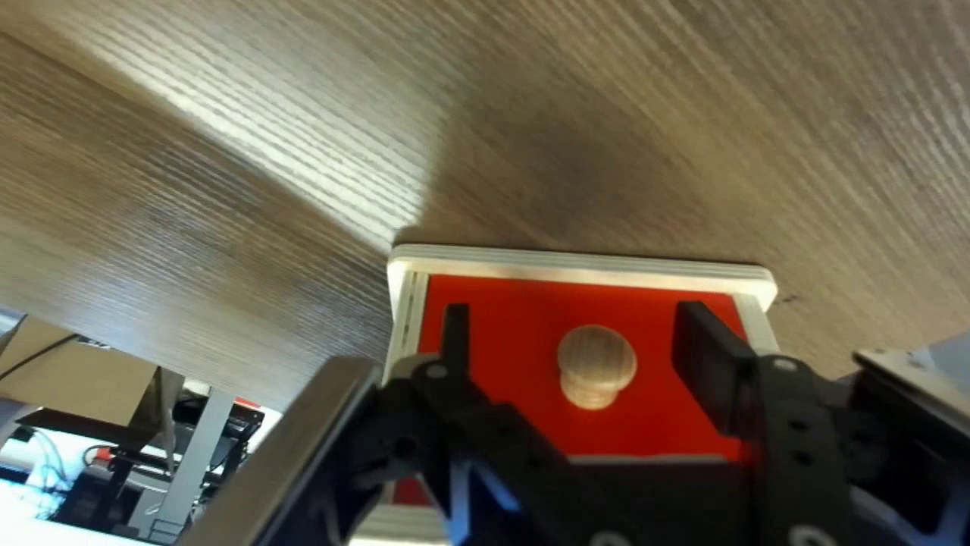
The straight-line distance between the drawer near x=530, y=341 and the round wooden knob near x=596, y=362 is 1.2 in.
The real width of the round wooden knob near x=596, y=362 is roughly 1.0 in.
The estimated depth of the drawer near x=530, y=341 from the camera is 7.9 in.
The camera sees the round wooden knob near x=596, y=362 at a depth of 6.9 in.
